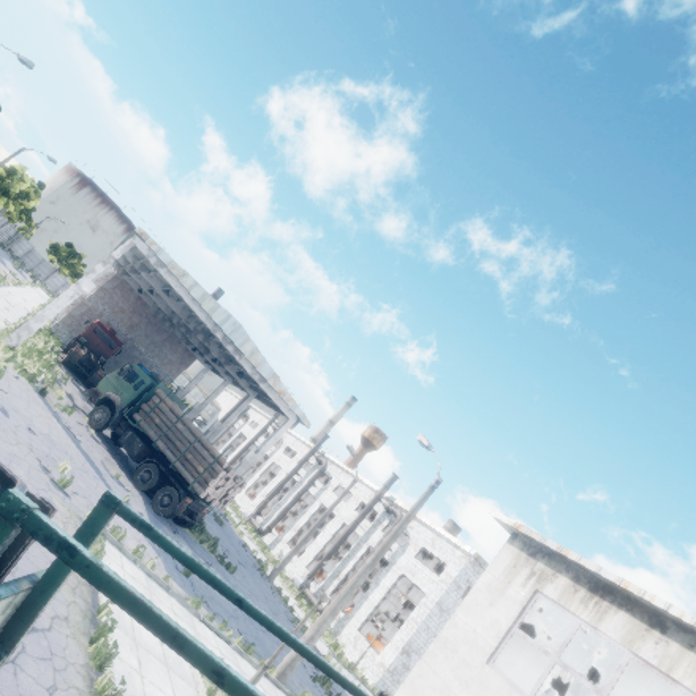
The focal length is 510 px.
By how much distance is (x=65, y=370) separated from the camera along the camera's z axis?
104ft

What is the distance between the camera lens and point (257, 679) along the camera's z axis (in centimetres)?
1228

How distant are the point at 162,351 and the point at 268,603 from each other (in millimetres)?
24835

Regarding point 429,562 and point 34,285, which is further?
point 34,285

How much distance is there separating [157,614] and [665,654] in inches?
483

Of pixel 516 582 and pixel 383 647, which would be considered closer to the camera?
pixel 516 582

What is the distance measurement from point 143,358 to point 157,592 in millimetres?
33086

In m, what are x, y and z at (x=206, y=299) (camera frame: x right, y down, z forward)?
(-7.47, -2.58, 25.50)

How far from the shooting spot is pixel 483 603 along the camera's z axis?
13.9 metres

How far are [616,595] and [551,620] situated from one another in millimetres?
4030

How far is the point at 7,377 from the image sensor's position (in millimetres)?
18178

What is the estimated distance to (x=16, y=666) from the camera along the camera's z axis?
22.9ft

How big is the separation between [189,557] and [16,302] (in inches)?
1702

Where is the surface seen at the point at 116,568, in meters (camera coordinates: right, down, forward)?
(-6.07, 5.66, 13.00)

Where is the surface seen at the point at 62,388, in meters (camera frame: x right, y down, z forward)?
(-14.40, 1.97, 24.13)

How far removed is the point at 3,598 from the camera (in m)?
2.84

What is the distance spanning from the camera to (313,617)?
38.6 m

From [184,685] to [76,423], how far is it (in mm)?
14747

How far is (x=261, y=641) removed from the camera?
20.4 meters

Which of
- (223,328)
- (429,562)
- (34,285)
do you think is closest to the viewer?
(223,328)

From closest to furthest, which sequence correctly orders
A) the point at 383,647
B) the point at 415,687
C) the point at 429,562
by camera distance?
the point at 415,687 < the point at 383,647 < the point at 429,562

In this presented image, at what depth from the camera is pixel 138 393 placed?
80.8ft

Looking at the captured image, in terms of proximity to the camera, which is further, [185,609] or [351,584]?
[351,584]
